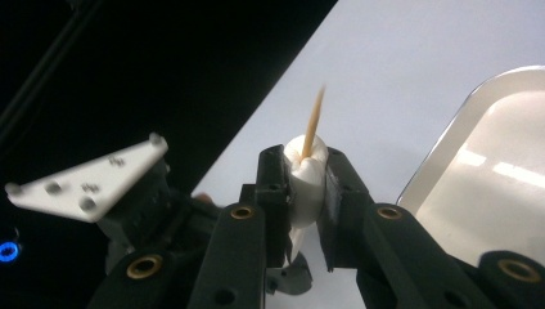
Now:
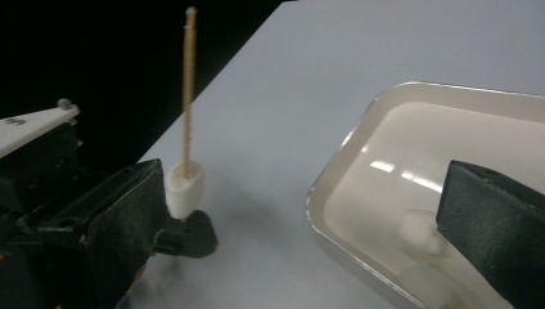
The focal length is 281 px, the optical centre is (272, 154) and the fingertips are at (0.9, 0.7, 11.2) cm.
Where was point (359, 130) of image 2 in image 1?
[460, 123]
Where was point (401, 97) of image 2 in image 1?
[511, 85]
